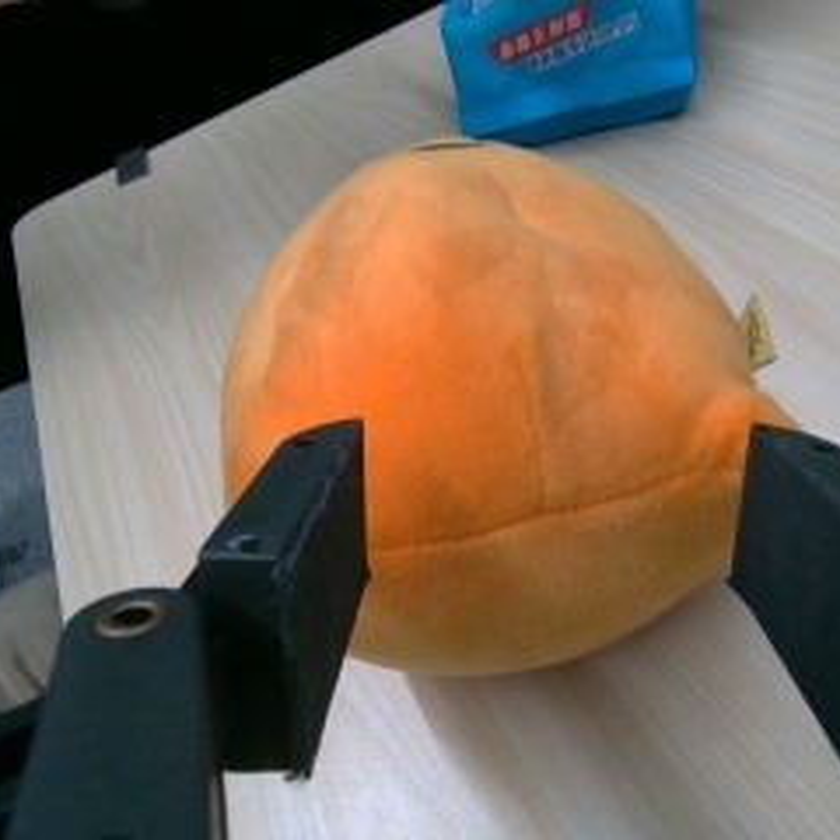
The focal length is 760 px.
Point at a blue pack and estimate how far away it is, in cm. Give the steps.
Pixel: (575, 61)
Edges: (449, 73), (694, 73)
Size in the image = 694 - 449 = 245 px
Real size: about 11.0 cm
Depth = focal length * real size / size in the image = 760 * 11.0 / 245 = 34.1 cm
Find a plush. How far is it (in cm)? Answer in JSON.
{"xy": [526, 369], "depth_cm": 11.3}
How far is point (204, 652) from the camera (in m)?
0.062
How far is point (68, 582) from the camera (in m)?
0.261
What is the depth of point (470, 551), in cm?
11.4
